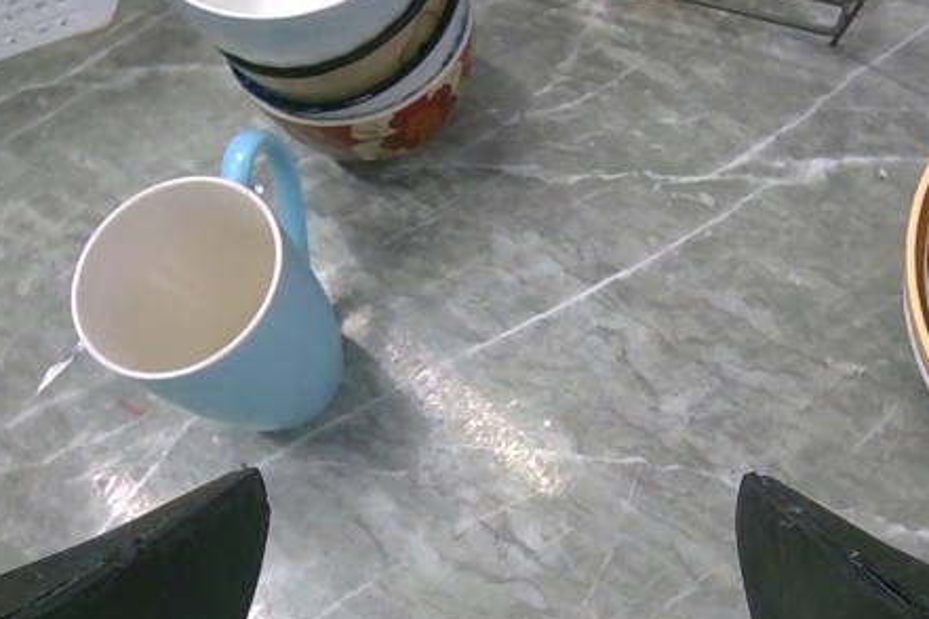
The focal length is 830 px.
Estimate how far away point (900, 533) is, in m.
0.340
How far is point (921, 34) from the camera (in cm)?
41.9
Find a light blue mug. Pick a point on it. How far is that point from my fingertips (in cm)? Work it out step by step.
Where the fingertips would meet: pixel (496, 494), depth ~ 14.9 cm
Light blue mug: pixel (199, 300), depth ~ 35.6 cm
Ahead = object depth - fingertip depth = 35.6 - 14.9 = 20.7 cm
Right of the fingertips ~ -13.5 cm
Down from the fingertips ~ -5.8 cm
Distance = sqrt(ahead**2 + right**2 + down**2) = sqrt(20.7**2 + (-13.5)**2 + (-5.8)**2) = 25.4 cm
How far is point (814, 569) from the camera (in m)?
0.109
